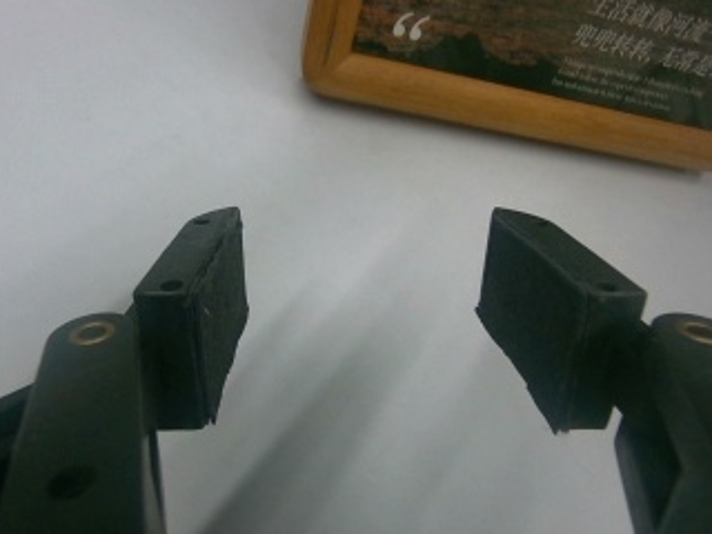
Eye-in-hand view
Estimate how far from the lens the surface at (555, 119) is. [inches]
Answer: Around 6.5 inches.
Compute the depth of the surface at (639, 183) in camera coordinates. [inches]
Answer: It's about 7.7 inches away.
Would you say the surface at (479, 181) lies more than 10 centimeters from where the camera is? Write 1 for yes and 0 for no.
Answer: 1
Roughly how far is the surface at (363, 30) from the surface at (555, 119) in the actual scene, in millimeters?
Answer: Looks like 71 millimeters.
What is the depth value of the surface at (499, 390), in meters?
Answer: 0.135 meters.
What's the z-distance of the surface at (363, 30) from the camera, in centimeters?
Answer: Around 15.1 centimeters.
